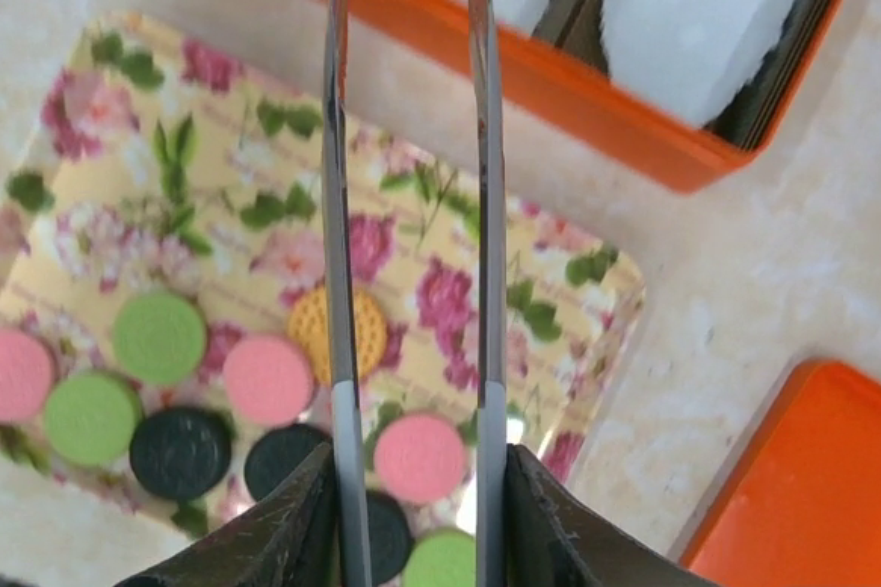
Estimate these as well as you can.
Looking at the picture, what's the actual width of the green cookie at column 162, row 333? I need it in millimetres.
~44mm.
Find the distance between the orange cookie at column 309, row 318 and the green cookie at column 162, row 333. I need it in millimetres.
~70mm.
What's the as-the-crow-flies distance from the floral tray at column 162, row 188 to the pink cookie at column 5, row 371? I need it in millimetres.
~114mm.
